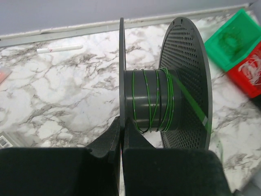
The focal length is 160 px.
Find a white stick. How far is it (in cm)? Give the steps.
Position in the image: (59, 49)
Edges: (37, 51), (83, 46)
Apparent size = √((83 − 37)² + (51 − 46)²) = 46 px
Real size ≈ 12.7 cm
Distance = focal length × real size ÷ apparent size = 160 × 12.7 ÷ 46 = 44.2 cm
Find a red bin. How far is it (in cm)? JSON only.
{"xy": [253, 77], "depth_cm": 56.6}
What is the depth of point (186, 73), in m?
0.16
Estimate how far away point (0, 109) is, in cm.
40.0
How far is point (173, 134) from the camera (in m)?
0.19
